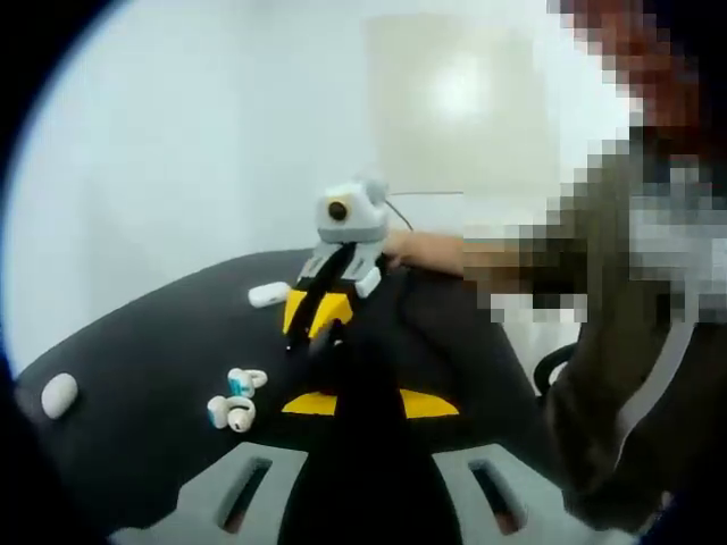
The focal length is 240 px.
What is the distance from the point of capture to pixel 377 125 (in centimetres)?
62.4

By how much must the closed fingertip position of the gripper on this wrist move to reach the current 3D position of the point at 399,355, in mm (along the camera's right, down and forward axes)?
(23, 7, 50)

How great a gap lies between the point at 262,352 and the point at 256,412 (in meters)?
0.072

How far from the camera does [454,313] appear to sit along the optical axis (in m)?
0.234

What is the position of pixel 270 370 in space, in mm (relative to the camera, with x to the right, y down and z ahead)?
(-74, 67, 156)

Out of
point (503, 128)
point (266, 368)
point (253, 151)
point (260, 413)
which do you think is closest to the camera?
point (260, 413)

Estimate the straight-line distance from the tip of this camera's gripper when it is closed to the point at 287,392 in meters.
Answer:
0.056

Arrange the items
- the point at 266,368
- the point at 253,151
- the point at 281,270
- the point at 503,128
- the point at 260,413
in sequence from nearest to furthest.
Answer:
1. the point at 260,413
2. the point at 266,368
3. the point at 281,270
4. the point at 503,128
5. the point at 253,151

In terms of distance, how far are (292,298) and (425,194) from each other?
57.0 cm

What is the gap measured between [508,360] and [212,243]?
0.796 meters

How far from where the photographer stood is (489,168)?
0.609 metres

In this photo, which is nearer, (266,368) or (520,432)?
(520,432)

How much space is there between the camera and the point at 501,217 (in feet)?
2.118

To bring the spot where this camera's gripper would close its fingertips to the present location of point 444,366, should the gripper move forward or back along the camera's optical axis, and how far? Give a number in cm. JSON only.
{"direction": "forward", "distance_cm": 3.0}

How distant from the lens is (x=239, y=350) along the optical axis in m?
0.184

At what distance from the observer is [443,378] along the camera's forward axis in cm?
14.1

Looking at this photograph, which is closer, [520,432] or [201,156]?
[520,432]

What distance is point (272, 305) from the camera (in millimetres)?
281

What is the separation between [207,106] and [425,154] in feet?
2.371

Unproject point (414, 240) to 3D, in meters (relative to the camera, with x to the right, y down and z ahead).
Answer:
(0.059, -0.055, 0.325)

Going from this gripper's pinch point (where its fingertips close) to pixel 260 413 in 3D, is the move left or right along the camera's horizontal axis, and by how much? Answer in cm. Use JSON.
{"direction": "left", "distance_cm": 6.3}

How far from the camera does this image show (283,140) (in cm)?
66.3

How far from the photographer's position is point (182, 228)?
19.98 inches

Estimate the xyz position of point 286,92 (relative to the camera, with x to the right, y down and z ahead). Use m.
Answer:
(-0.291, -0.644, 0.600)

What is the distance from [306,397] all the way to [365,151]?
2.346 feet

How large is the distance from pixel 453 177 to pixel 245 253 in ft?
2.470

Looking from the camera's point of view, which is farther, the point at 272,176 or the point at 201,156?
the point at 272,176
